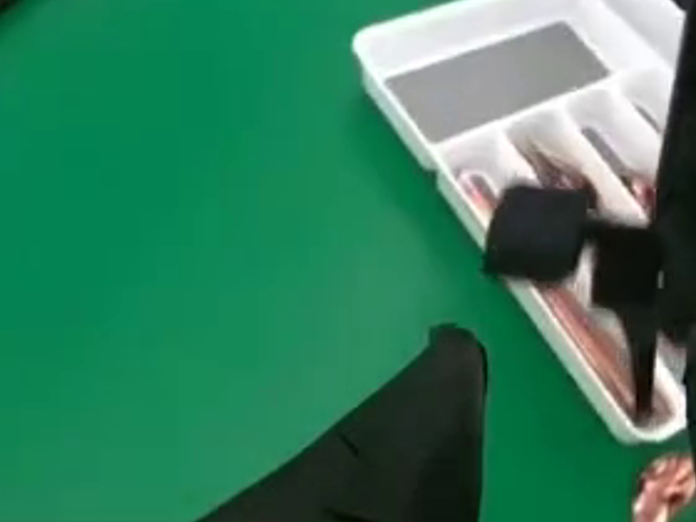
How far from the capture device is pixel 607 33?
718 millimetres

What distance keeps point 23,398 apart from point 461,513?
19.66 inches

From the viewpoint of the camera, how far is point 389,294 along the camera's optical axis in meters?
0.589

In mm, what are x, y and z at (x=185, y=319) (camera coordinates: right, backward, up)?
(-105, -571, -38)

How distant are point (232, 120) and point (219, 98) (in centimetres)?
2.5

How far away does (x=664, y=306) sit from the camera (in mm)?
304

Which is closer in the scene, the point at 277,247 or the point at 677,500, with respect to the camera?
the point at 677,500

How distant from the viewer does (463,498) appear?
88 mm

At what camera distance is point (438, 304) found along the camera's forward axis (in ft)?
1.927

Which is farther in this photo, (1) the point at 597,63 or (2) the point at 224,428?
(1) the point at 597,63

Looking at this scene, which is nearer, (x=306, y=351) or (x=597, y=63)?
(x=306, y=351)

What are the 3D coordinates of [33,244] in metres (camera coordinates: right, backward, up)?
(-0.209, -0.594, 0.012)

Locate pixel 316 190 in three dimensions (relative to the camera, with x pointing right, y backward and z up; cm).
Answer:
(-2.1, -63.3, 5.5)

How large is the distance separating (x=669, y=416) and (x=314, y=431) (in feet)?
0.761

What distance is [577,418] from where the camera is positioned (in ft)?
1.788

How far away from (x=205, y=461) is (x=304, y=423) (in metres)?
0.063

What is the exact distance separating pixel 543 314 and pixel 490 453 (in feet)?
0.341

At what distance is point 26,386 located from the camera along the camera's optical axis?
54.3 cm

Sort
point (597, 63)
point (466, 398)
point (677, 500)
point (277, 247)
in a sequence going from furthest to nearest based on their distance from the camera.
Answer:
1. point (597, 63)
2. point (277, 247)
3. point (677, 500)
4. point (466, 398)

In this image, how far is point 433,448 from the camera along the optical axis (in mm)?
71

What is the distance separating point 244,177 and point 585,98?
0.927 feet

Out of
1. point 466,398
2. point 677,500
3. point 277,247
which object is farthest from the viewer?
point 277,247

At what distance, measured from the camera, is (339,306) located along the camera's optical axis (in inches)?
22.93
